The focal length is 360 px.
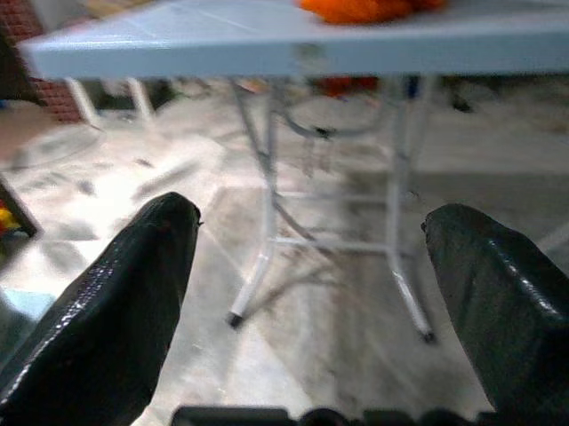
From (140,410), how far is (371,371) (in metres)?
0.859

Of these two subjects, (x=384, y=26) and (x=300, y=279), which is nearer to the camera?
(x=384, y=26)

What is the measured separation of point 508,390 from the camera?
2.72 inches

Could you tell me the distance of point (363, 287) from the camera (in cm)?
99.1

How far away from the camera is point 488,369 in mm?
75

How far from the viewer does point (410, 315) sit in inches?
35.79

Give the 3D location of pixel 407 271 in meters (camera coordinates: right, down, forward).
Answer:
(0.352, 0.179, 1.013)

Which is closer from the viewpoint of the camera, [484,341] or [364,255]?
[484,341]

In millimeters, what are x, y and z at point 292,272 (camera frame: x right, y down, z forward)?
(26, 191, 1070)

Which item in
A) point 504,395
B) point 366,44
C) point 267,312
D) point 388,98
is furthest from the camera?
point 267,312

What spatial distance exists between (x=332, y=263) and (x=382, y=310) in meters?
0.211

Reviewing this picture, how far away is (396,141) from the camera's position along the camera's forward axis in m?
0.850

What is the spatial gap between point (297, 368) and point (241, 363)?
0.140 meters

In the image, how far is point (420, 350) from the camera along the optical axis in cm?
84.5

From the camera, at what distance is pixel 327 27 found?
1.393ft

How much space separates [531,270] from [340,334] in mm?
893

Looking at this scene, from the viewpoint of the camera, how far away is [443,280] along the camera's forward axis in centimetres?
9.5

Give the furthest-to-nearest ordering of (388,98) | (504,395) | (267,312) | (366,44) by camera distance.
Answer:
1. (267,312)
2. (388,98)
3. (366,44)
4. (504,395)

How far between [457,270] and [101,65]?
0.525 meters

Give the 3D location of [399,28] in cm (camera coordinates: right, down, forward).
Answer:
(12.7, -19.8, 38.8)

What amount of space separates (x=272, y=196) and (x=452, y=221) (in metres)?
0.843

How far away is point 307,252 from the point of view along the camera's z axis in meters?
1.127

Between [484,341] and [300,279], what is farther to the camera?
[300,279]
